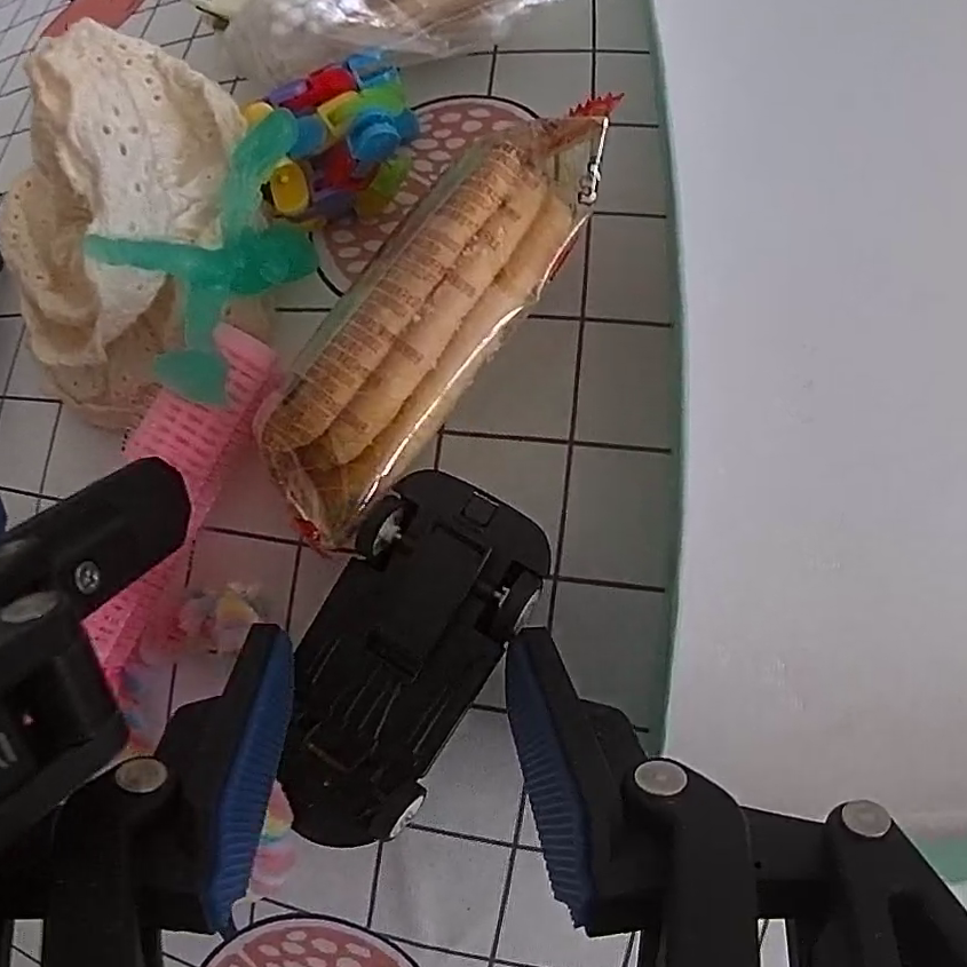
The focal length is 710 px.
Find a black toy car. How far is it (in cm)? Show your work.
Pixel: (426, 615)
Edge pixels: (314, 617), (469, 707)
Size in pixels = √((469 - 314)² + (707 - 617)²) = 179 px
Real size ≈ 3.3 cm
Distance = focal length × real size / size in pixels = 710 × 3.3 / 179 = 13.1 cm
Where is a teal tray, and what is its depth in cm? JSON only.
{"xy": [913, 263], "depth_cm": 12.8}
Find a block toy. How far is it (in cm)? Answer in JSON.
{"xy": [340, 134], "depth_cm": 14.7}
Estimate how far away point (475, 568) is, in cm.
12.2
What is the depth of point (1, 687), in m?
0.06
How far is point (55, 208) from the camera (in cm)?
16.1
